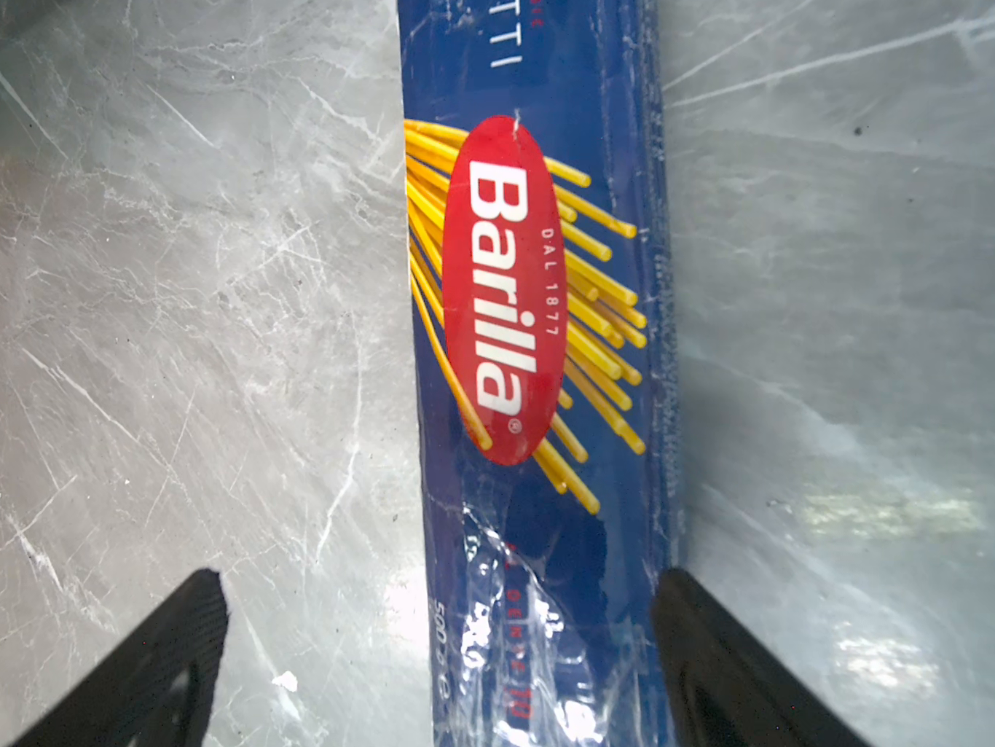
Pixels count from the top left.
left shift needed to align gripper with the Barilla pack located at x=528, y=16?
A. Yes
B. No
B
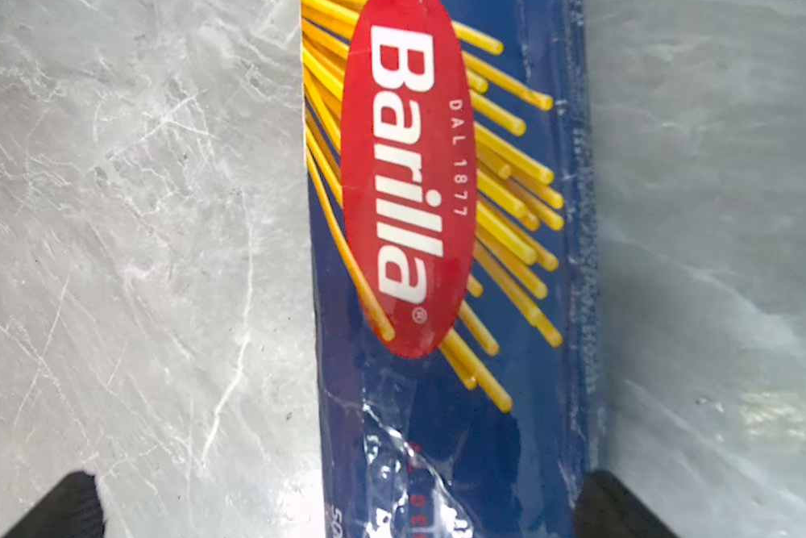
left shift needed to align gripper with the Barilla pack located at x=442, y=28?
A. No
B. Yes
A
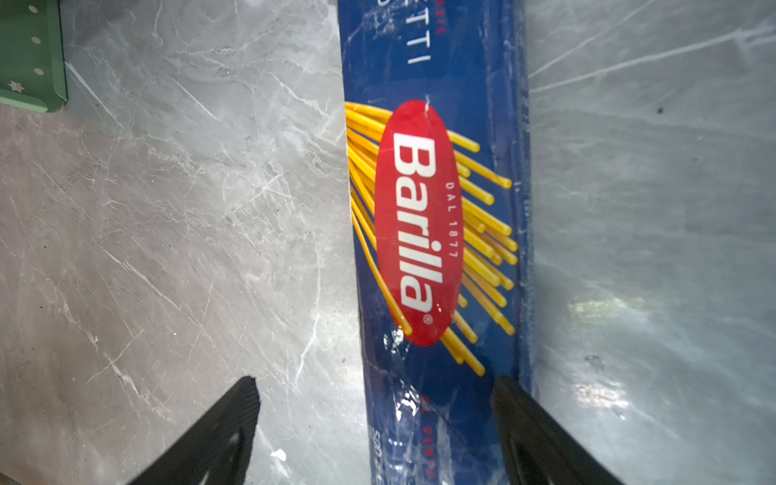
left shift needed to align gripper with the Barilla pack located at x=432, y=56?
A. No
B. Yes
A
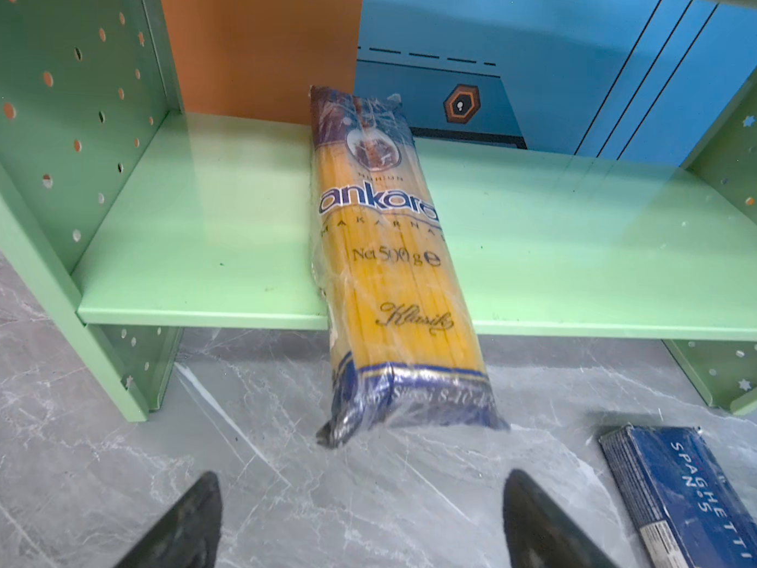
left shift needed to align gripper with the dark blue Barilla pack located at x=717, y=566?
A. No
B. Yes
A
